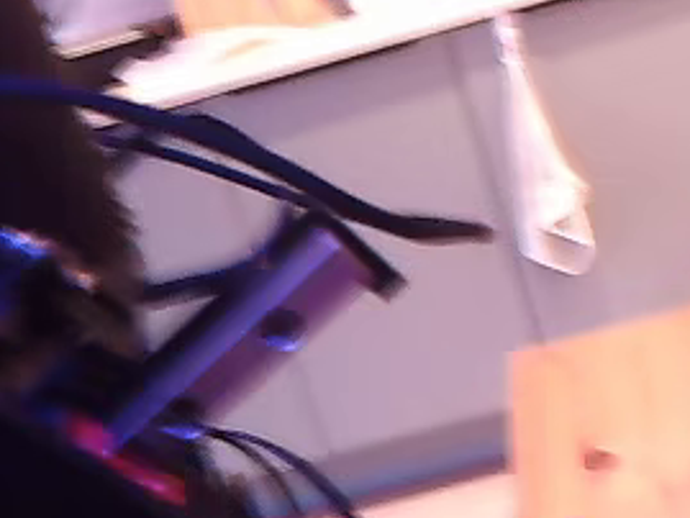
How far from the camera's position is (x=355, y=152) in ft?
7.09

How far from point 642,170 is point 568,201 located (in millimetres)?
151

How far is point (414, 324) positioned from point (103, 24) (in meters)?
1.01

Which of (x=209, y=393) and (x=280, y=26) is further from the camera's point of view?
(x=280, y=26)

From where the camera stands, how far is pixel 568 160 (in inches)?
80.82

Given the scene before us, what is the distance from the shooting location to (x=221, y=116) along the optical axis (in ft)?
7.17

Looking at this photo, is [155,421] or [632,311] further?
[632,311]

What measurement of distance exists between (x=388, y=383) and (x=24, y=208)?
2082mm

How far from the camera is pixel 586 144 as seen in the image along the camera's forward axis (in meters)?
2.05

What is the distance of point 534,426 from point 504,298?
142.9 cm

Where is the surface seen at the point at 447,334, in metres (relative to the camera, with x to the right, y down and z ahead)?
(0.196, 0.146, 2.241)

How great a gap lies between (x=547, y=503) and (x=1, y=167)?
1.646ft

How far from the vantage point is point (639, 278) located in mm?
2105

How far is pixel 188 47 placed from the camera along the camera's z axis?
8.236 feet

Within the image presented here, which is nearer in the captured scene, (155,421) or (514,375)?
(155,421)

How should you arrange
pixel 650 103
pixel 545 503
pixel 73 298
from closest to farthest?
pixel 73 298 < pixel 545 503 < pixel 650 103

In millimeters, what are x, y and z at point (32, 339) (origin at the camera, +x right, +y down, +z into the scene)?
(-55, 15, 220)

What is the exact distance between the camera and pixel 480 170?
2122mm

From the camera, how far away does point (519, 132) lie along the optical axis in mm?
2027

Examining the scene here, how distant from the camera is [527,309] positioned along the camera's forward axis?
218.7 cm

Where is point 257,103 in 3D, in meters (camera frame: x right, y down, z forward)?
(-0.154, -0.280, 2.173)

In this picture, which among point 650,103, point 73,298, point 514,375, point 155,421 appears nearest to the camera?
point 155,421

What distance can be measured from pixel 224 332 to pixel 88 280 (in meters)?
0.08
